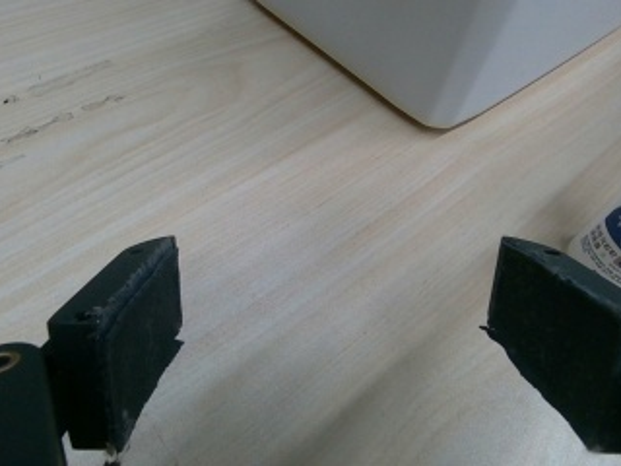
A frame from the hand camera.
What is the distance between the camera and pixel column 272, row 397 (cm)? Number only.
12.4
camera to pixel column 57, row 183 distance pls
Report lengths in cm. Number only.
15.8
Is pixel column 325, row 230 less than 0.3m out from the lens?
Yes.
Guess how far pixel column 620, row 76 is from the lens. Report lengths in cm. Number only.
23.2
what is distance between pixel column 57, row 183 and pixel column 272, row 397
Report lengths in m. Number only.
0.115
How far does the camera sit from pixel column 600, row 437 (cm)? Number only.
7.0
